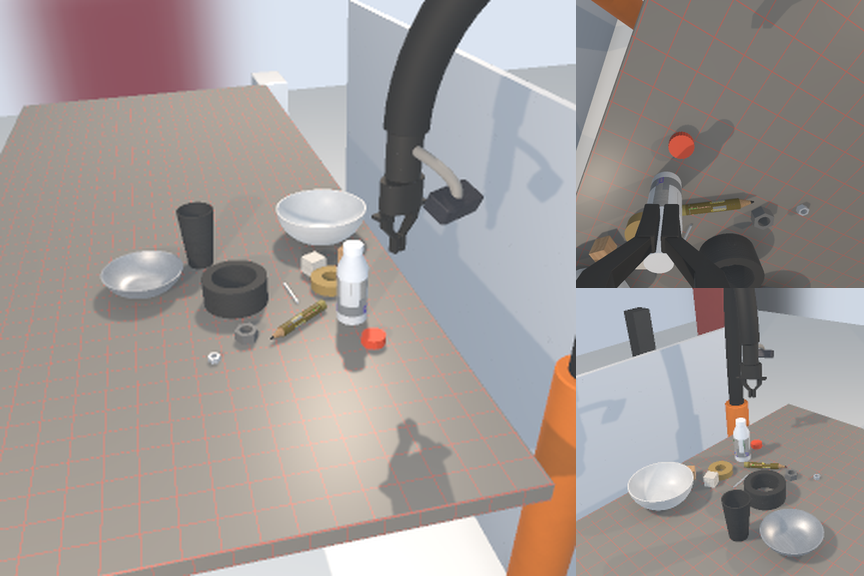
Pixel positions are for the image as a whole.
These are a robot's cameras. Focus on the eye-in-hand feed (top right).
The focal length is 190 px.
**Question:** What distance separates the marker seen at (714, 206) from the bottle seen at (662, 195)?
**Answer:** 10.6 centimeters.

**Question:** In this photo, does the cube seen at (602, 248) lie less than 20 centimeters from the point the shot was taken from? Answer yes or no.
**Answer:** No.

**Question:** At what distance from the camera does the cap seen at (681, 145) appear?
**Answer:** 25.9 centimeters.

